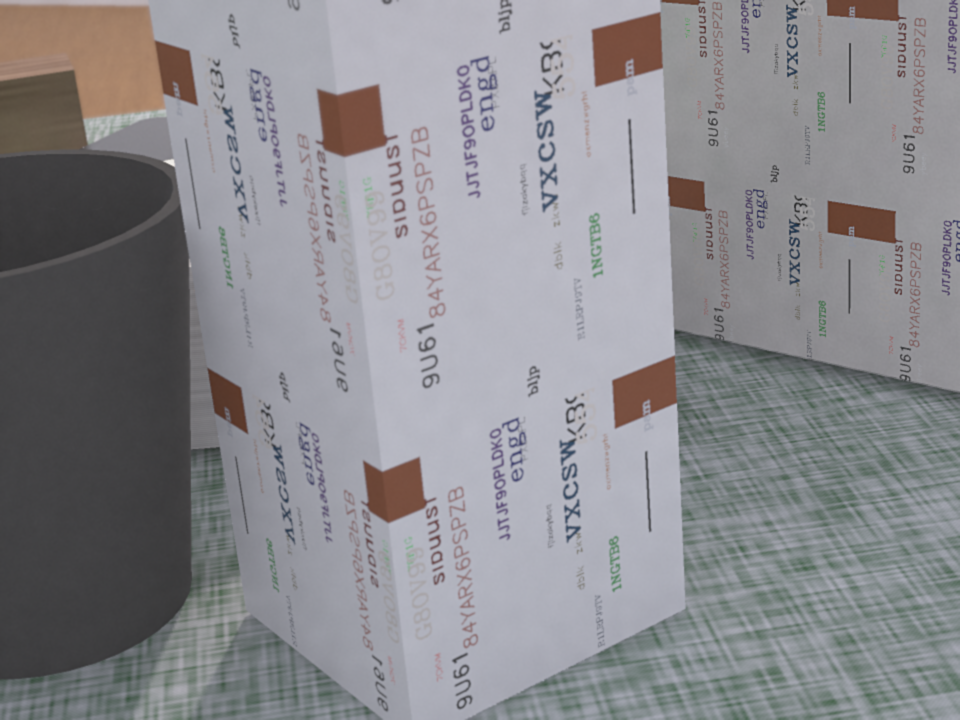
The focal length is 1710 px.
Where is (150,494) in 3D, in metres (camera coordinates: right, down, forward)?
(-0.065, 0.027, 0.338)

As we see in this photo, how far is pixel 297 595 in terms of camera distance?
0.33 m

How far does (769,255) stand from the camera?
440mm

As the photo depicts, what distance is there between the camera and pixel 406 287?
27.9 cm

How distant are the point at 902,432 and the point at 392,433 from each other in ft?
0.55

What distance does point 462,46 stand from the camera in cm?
27.2

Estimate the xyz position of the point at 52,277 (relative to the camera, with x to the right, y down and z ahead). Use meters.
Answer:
(-0.075, -0.015, 0.301)

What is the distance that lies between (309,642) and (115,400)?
0.199 feet

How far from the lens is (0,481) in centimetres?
31.6

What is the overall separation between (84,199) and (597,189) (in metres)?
0.13

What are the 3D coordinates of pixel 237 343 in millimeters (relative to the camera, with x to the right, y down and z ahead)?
(-45, -3, 319)

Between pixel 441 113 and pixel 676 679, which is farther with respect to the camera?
pixel 676 679

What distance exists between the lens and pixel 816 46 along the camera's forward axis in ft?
1.34

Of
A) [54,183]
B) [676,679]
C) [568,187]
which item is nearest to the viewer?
[568,187]

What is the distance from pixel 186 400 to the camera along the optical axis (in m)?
0.35

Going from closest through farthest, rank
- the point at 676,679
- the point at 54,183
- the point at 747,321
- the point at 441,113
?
the point at 441,113
the point at 676,679
the point at 54,183
the point at 747,321

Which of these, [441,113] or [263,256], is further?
[263,256]

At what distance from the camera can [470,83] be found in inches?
10.83

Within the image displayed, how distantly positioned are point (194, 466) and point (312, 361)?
136 millimetres

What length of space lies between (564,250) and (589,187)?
1.2 cm

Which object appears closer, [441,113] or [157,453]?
[441,113]

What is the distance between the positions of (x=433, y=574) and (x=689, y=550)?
8.4 centimetres

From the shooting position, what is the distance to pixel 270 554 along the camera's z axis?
0.34 meters
